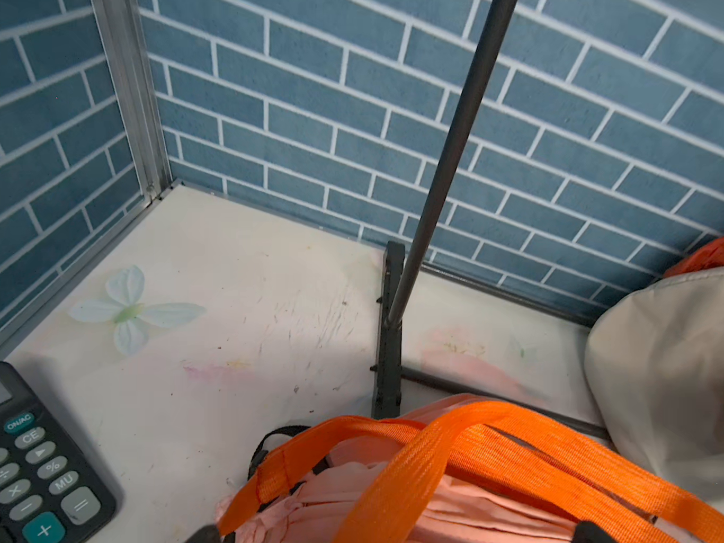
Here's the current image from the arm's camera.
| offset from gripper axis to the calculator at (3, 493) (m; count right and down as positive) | -0.267, 0.116 |
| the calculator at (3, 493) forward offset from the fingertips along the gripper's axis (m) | 0.105 |
